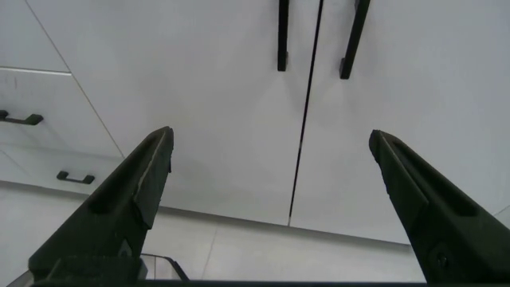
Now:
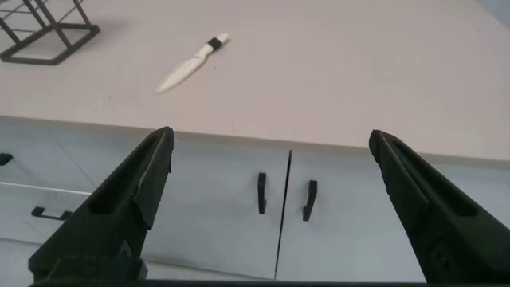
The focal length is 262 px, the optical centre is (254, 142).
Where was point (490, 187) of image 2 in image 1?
out of view
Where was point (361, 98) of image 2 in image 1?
out of view
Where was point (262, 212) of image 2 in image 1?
[282, 72]
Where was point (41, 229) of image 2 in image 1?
[14, 157]
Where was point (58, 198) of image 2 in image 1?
[21, 85]
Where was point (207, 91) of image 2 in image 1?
out of view
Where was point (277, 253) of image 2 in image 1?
[295, 180]
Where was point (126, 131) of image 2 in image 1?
out of view
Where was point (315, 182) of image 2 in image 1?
out of view
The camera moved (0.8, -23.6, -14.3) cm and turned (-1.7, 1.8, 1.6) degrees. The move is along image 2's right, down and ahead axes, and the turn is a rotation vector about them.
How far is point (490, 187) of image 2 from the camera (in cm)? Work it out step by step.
Match in image 1: out of view, so can't triangulate
Depth by eye ≈ 34.2 cm
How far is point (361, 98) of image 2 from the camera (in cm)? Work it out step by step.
Match in image 1: out of view, so can't triangulate
Depth by eye ≈ 39.8 cm
